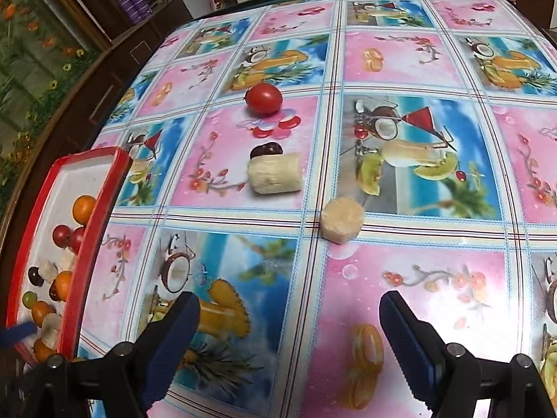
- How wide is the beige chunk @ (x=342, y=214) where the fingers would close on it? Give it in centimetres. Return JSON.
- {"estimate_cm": 2.6}
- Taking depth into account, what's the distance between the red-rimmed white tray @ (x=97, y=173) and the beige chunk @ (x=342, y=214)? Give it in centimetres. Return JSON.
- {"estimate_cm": 33.4}
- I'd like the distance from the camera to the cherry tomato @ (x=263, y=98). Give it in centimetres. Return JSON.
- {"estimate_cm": 22.2}
